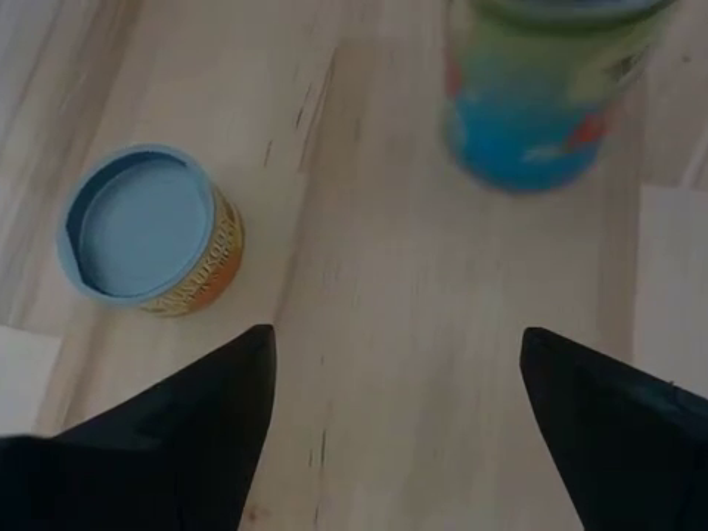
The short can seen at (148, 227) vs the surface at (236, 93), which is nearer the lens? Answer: short can seen at (148, 227)
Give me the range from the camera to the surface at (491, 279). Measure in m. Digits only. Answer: 0.19
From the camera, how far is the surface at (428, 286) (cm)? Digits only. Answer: 19
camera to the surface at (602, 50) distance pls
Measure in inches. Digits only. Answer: 5
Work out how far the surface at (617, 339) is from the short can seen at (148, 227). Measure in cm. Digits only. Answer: 18
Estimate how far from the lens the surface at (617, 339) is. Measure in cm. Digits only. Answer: 18
